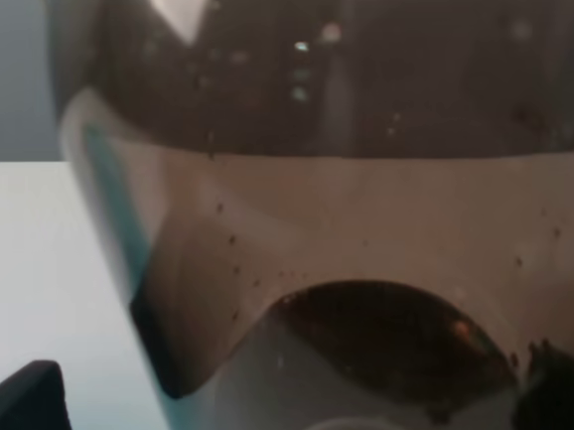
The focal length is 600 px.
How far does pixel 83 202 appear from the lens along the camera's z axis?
0.999ft

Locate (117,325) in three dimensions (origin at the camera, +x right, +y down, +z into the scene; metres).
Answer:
(-0.071, 0.046, 0.254)

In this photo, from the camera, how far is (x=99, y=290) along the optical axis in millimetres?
267

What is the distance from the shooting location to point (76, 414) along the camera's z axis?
22.6 cm

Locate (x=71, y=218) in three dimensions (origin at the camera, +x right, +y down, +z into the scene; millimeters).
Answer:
(-106, 2, 298)

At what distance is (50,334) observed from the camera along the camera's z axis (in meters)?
0.252

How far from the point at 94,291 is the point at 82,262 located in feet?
0.064

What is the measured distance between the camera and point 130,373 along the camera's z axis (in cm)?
23.7

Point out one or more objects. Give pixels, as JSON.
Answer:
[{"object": "bottle", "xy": [338, 214]}]

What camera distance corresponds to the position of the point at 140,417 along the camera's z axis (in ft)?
0.733

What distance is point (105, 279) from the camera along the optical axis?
27.1 centimetres

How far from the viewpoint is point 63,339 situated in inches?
9.84
